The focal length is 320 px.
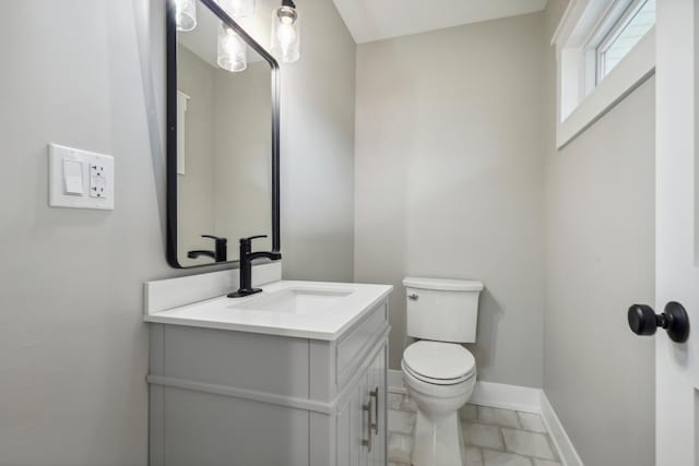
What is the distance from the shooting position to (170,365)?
0.81m

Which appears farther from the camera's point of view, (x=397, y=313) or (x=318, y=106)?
(x=397, y=313)

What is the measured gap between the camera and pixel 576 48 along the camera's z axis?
1.58 m

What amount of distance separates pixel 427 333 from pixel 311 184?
1.15 m

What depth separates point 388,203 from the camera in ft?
7.59

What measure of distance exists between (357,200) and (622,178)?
1575 millimetres

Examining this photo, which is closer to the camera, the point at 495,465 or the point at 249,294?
the point at 249,294

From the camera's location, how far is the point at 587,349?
1301mm

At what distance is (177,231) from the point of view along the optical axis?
2.96ft

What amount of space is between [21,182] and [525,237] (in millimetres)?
2247

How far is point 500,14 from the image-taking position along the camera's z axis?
6.72ft

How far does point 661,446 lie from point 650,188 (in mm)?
649

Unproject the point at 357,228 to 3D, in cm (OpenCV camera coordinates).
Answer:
(6, -3, 238)

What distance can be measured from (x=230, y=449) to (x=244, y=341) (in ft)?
0.87

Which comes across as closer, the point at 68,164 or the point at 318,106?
the point at 68,164

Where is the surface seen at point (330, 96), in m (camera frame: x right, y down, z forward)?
(-0.12, -0.82, 1.93)

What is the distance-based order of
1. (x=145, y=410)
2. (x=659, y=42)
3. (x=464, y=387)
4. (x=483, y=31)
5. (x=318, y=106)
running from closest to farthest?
(x=659, y=42)
(x=145, y=410)
(x=464, y=387)
(x=318, y=106)
(x=483, y=31)

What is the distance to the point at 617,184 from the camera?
1070mm

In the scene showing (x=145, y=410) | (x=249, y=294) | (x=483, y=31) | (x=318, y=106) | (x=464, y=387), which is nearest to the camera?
(x=145, y=410)

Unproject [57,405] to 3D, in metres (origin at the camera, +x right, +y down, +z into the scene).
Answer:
(-0.58, 0.34, 0.63)

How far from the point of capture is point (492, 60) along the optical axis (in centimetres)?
211

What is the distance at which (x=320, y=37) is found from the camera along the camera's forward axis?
1789 millimetres

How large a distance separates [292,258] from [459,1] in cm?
183
